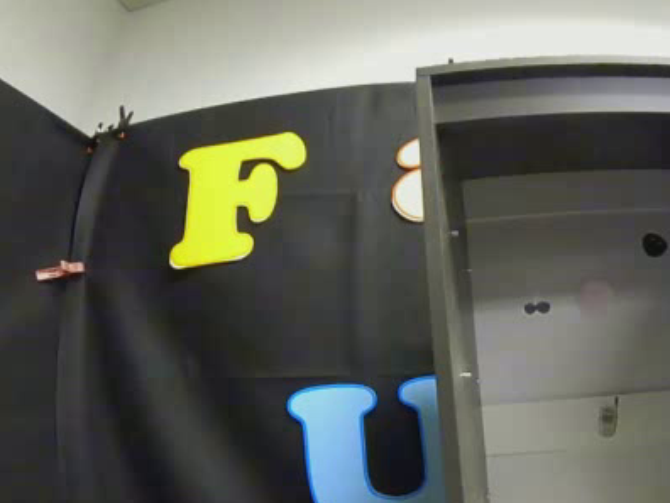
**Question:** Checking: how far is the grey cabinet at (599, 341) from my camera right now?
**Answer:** 66.6 centimeters

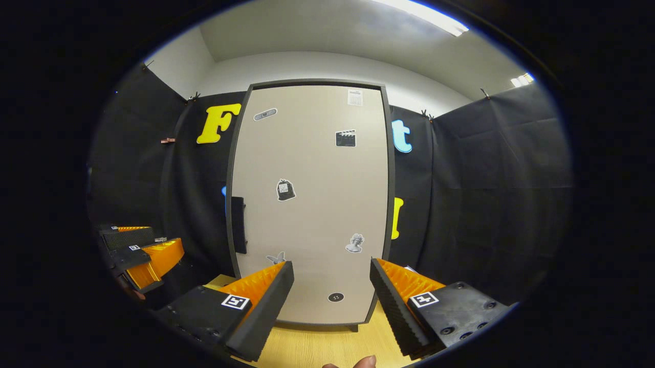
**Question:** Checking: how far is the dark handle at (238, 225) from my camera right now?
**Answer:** 32.9 centimeters

